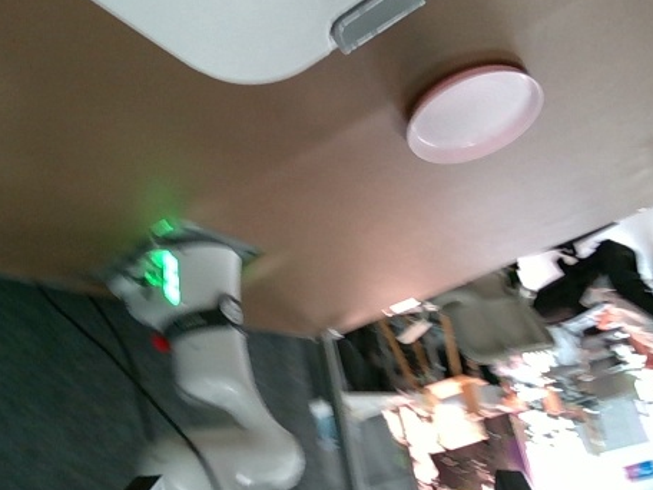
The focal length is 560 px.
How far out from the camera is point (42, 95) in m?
0.586

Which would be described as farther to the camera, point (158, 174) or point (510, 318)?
point (510, 318)

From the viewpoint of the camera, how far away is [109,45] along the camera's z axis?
0.549 m

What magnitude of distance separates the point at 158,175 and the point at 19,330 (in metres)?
0.398

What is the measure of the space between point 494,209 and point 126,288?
689mm

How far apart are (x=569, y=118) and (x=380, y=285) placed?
620 millimetres

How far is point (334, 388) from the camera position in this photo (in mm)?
1527

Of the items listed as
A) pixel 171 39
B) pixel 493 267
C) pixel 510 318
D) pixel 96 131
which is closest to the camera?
pixel 171 39

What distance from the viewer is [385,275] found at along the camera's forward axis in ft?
4.157

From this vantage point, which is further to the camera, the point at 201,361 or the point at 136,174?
the point at 201,361

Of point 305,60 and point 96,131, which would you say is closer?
point 305,60

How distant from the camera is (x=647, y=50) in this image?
718 millimetres

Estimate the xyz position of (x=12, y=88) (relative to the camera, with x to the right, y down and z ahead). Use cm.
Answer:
(-30.5, -15.2, 57.0)

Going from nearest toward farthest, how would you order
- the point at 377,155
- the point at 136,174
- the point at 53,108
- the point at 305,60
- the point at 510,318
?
1. the point at 305,60
2. the point at 53,108
3. the point at 136,174
4. the point at 377,155
5. the point at 510,318

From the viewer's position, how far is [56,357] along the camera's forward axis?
955mm

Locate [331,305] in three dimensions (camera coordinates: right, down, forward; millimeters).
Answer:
(14, 152, 1371)

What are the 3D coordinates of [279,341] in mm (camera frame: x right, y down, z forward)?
(-126, 269, 1539)

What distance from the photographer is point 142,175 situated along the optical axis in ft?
2.425

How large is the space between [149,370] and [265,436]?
40.4 centimetres

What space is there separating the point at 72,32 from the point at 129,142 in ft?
0.542

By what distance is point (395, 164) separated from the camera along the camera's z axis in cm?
84.2

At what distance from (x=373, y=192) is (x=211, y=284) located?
299mm

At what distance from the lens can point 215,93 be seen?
0.635 m
